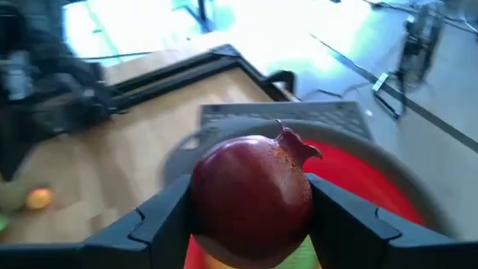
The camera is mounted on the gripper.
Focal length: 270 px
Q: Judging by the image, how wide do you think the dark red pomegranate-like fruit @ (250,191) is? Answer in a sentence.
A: The breadth of the dark red pomegranate-like fruit @ (250,191) is about 1.6 in.
